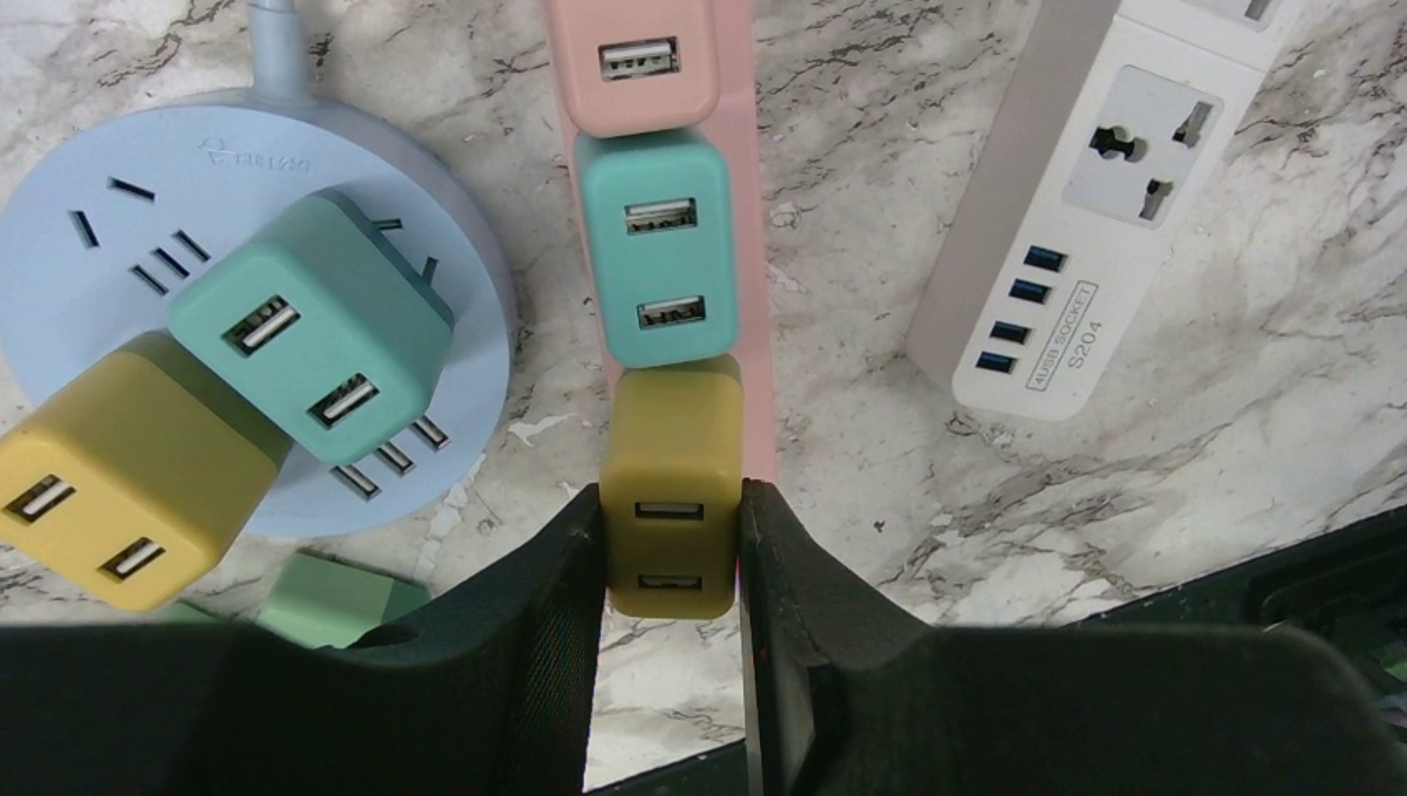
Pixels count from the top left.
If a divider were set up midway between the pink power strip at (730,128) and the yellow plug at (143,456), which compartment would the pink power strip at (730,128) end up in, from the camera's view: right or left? Right.
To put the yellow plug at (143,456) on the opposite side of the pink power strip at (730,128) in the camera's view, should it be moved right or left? Right.
